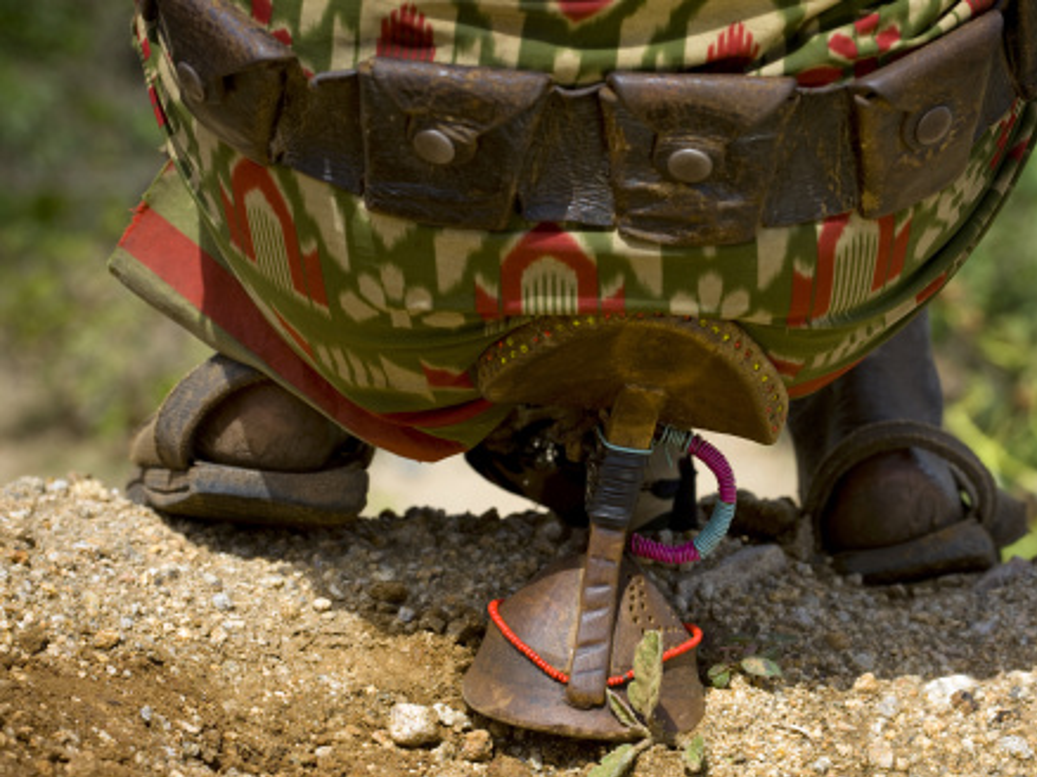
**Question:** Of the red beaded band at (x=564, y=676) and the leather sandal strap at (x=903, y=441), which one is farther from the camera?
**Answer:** That's the leather sandal strap.

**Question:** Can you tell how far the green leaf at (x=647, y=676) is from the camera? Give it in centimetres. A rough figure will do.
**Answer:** 99 cm from the camera.

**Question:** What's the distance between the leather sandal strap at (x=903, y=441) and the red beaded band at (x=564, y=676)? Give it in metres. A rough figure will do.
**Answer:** Roughly 0.28 m.

